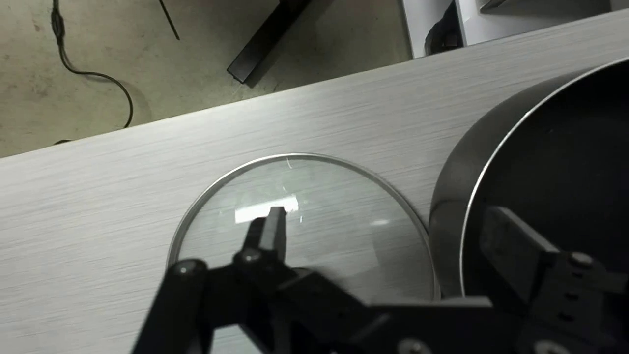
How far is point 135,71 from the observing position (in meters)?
1.201

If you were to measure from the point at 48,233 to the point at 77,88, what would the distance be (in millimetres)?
1092

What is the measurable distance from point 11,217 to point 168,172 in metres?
0.160

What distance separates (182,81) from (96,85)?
0.293m

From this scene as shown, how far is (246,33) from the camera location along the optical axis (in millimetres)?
1167

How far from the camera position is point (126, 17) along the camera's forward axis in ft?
3.892

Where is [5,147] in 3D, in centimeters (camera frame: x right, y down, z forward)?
(-107.6, -10.6, 125.0)

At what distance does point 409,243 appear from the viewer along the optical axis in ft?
1.065

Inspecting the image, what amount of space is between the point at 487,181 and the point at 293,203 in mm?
162

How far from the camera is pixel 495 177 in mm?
283

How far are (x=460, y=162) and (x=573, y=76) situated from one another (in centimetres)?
8.1

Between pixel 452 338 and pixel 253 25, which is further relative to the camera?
pixel 253 25

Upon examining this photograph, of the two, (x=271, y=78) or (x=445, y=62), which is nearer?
(x=445, y=62)

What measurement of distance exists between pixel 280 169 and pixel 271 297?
0.231 m

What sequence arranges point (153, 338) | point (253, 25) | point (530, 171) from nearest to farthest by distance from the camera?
point (153, 338)
point (530, 171)
point (253, 25)

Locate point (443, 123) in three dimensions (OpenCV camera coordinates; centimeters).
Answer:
(11.0, -4.8, 31.1)

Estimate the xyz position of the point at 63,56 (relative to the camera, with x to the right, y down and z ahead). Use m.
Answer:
(-0.842, -0.407, 1.202)

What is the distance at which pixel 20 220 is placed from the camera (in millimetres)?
342

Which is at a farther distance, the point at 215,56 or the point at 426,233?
the point at 215,56

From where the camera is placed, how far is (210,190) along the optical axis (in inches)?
12.86

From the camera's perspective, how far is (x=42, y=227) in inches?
13.43

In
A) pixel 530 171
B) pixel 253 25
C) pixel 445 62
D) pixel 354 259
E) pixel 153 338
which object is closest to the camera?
pixel 153 338

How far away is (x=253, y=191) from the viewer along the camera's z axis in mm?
328
